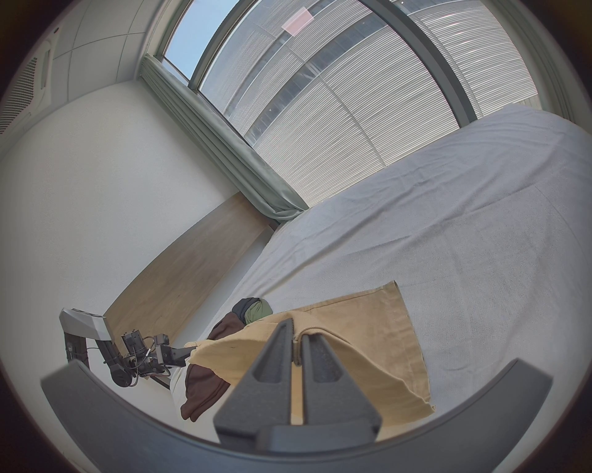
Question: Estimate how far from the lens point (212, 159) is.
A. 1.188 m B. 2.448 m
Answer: A

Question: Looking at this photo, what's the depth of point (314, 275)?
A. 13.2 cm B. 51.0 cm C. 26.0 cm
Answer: B

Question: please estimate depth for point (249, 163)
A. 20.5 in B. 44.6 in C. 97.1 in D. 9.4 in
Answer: B

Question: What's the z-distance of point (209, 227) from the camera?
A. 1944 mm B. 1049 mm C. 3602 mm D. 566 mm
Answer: B

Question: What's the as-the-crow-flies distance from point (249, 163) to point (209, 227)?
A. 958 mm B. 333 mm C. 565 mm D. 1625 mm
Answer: C

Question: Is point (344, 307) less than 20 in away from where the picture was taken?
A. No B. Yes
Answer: B

